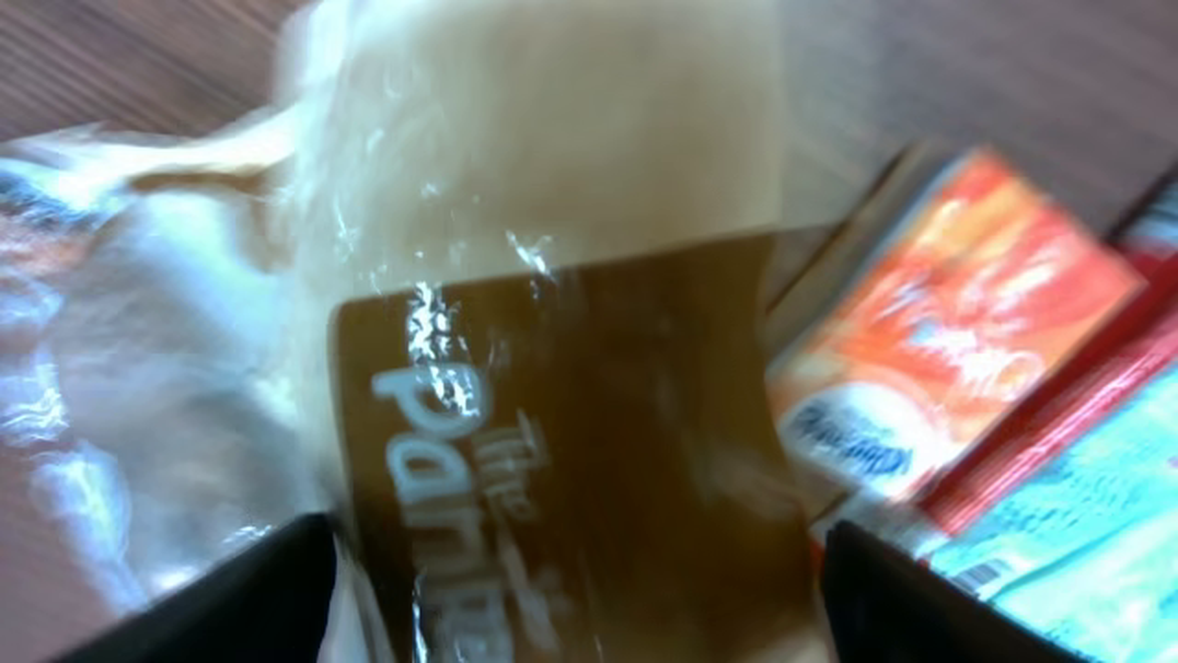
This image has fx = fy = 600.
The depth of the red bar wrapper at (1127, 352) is five inches.
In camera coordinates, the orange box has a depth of five inches.
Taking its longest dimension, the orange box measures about three inches.
